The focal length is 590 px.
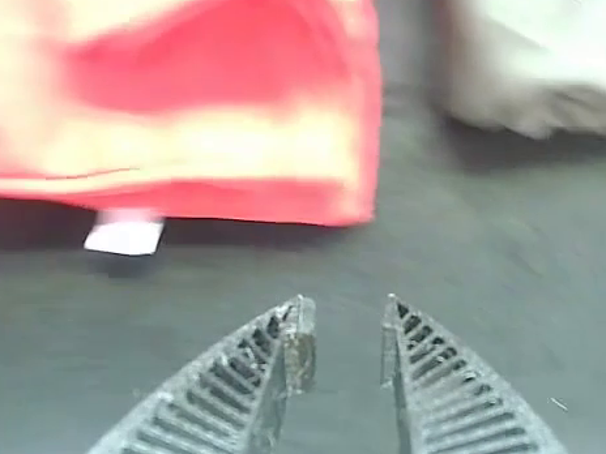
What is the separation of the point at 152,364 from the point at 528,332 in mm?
126

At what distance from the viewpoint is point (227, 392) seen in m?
0.102

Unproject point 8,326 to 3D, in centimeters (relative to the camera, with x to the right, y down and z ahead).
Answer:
(-9.1, 3.1, 19.3)

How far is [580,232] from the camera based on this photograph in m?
0.204

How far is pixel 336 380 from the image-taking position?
193 mm

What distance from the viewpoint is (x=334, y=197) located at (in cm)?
18.6

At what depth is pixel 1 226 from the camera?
197mm

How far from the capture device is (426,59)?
206 millimetres

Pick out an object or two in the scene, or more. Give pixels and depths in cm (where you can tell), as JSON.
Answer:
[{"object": "grey shirt", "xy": [600, 48], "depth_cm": 18.5}, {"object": "red shirt", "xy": [182, 88]}]

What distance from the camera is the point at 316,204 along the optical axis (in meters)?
0.188

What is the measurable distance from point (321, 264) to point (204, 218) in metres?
0.042

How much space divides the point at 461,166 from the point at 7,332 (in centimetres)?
15.8

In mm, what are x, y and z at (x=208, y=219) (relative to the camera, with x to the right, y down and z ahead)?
(-31, -2, 200)

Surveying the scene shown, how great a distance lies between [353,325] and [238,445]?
108 mm

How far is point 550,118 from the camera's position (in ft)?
0.620
